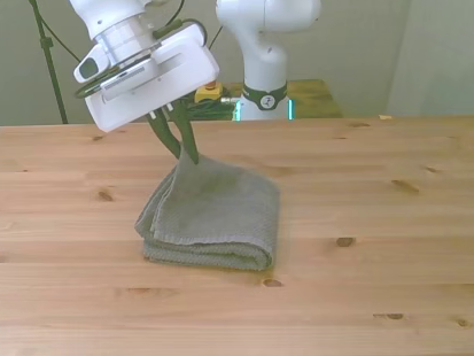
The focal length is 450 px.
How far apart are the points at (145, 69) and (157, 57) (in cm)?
2.6
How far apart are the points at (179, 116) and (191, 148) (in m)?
0.051
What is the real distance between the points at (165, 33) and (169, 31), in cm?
0.6
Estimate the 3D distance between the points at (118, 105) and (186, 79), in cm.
11.0
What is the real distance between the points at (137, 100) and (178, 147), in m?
0.096
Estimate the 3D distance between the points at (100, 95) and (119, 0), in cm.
14.1
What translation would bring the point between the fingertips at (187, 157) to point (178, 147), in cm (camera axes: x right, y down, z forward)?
-1.4, -1.6, 0.1
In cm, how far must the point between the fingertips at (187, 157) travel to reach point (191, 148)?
2.4
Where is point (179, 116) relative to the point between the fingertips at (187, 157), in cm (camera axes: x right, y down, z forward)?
-1.1, -6.0, -3.2
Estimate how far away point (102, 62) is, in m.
0.626
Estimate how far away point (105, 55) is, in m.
0.619
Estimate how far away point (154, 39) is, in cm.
62.6
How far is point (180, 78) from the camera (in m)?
0.632
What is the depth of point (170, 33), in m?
0.628
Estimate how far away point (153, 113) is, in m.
0.665
